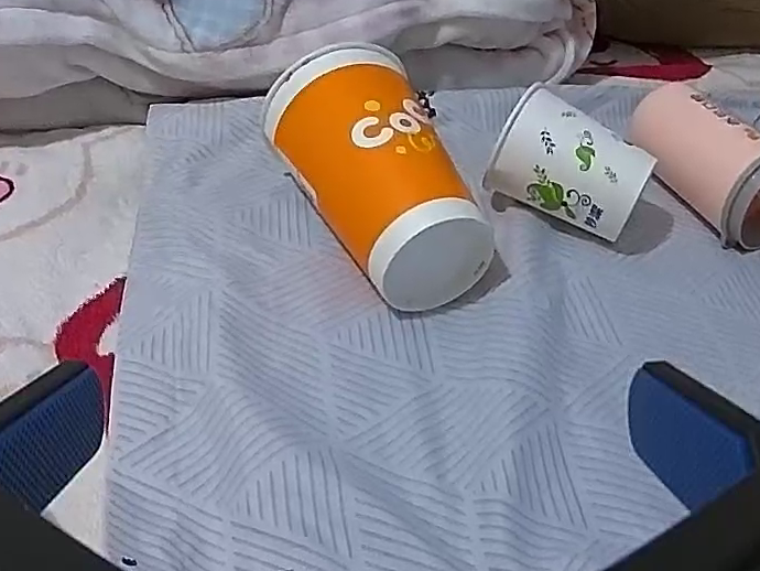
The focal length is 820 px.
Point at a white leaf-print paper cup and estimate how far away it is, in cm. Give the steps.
Pixel: (557, 160)
Opposite edges: (502, 130), (636, 201)
Size in pixels = sqrt((636 - 502)^2 + (201 - 130)^2) = 152 px
Physical size: about 7.9 cm
Distance from the camera = focal length * physical size / size in pixels = 820 * 7.9 / 152 = 42.6 cm
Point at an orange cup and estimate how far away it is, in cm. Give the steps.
Pixel: (344, 115)
Opposite edges: (322, 216), (439, 138)
Size in pixels = sqrt((439 - 322)^2 + (216 - 138)^2) = 141 px
Physical size: about 6.8 cm
Distance from the camera = focal length * physical size / size in pixels = 820 * 6.8 / 141 = 39.5 cm
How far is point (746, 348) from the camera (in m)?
0.370
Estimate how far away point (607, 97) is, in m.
0.566
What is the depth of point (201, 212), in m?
0.440
